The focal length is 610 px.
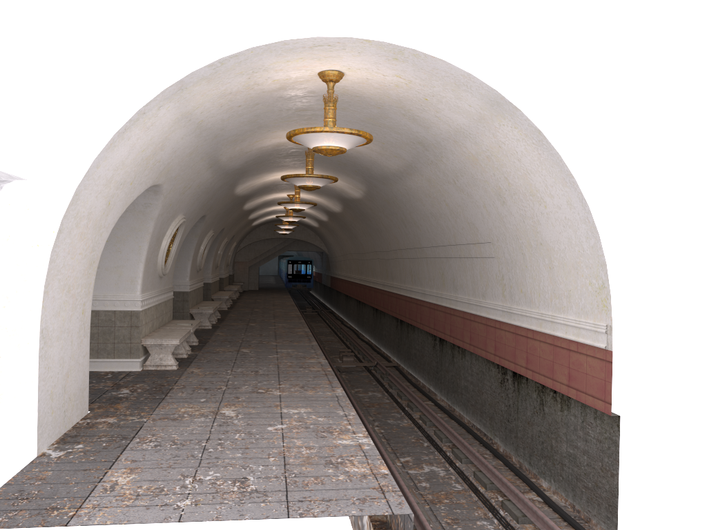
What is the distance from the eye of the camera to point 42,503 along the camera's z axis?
4530 millimetres

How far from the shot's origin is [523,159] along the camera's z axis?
699 cm

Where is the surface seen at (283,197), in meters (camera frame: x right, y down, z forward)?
(-2.40, -2.33, 20.98)

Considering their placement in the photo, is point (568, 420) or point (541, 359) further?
point (541, 359)

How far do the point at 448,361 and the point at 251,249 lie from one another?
79.6 feet

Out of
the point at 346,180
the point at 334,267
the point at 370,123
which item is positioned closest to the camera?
the point at 370,123

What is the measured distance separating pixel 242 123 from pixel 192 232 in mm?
7250

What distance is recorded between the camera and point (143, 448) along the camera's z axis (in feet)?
19.3

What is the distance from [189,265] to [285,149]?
5.46 metres

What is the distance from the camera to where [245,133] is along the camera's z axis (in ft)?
30.8

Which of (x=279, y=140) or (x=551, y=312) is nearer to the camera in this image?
(x=551, y=312)

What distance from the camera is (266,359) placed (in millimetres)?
11215

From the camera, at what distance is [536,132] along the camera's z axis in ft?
20.6

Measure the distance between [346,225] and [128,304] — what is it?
13035mm

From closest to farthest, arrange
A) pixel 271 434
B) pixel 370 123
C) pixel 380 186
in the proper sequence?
pixel 271 434 < pixel 370 123 < pixel 380 186

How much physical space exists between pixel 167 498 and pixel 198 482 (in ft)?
1.23

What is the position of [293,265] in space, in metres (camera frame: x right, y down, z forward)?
(-4.64, 0.03, 47.05)

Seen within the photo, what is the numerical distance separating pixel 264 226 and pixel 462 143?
27230 mm

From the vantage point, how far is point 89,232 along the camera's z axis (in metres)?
6.53

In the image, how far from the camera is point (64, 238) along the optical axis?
19.1ft

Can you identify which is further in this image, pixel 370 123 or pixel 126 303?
pixel 126 303

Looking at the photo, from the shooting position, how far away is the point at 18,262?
7.13 meters

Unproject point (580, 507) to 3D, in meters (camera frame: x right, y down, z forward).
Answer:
(2.64, 2.82, 7.11)
